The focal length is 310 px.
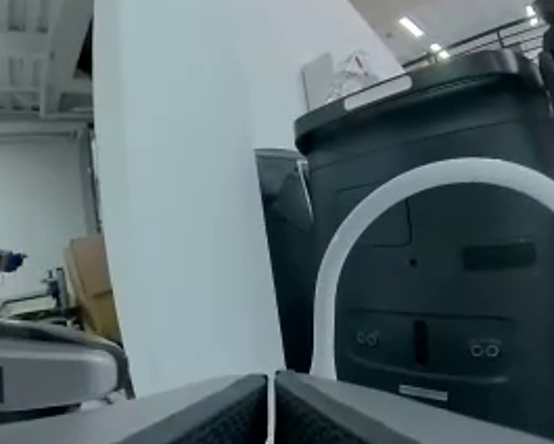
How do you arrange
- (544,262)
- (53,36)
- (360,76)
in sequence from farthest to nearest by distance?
(53,36) > (360,76) > (544,262)

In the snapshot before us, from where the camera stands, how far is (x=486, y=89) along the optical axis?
1.385 ft

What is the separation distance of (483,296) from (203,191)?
0.486 metres

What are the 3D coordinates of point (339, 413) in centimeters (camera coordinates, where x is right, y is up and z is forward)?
(1.7, -5.2, 7.7)

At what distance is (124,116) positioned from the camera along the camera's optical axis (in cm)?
41.5

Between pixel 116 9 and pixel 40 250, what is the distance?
3.223 metres

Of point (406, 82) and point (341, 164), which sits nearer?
point (406, 82)

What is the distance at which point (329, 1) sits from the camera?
2.375 metres

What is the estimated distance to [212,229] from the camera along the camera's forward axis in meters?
0.498

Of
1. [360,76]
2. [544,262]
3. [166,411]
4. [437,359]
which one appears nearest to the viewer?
[166,411]

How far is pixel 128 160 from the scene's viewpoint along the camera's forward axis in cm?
41.6

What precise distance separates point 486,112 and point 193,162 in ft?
1.566

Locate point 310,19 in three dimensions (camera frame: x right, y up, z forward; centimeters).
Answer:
(26.0, 155.0, 216.2)

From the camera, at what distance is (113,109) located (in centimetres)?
44.3

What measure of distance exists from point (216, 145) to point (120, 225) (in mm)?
203

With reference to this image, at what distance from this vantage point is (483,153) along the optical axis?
44.6 centimetres

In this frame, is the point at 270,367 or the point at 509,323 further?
the point at 270,367

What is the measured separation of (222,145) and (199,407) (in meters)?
0.483

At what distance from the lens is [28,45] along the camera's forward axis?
1875 mm

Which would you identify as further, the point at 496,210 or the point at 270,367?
the point at 270,367

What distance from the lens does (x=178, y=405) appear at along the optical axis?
0.081m

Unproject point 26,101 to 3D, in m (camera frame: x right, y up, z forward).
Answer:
(-2.618, 1.248, 2.641)

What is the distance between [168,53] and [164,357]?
47.7 cm
